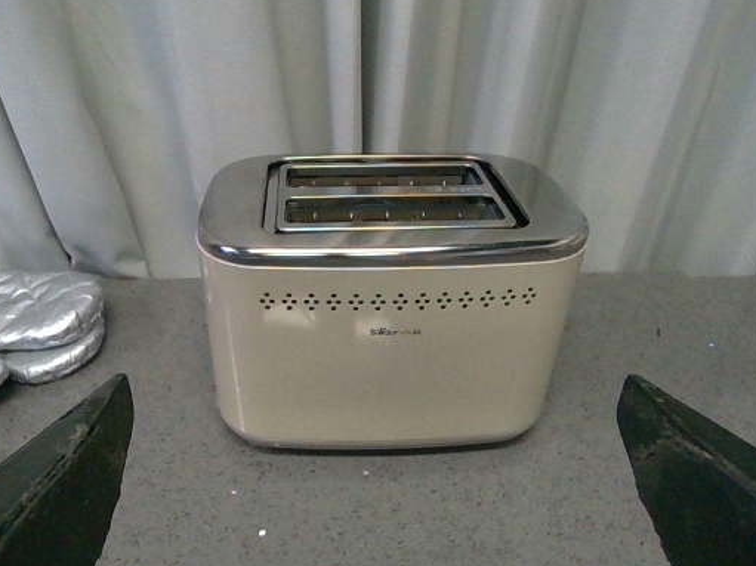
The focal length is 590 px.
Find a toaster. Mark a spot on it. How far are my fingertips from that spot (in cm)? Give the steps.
Where the fingertips would meet: pixel (362, 390), depth: about 10.0 cm
Toaster: pixel (389, 291), depth: about 34.9 cm
Forward = object depth - fingertip depth = 34.9 - 10.0 = 24.9 cm
Right of the fingertips: about 3.6 cm
Down from the fingertips: about -0.3 cm
Straight-line distance = sqrt(forward^2 + right^2 + down^2) = sqrt(24.9^2 + 3.6^2 + (-0.3)^2) = 25.2 cm
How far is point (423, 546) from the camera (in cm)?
37.4
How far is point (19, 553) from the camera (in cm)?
6.8
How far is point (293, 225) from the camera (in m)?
0.36
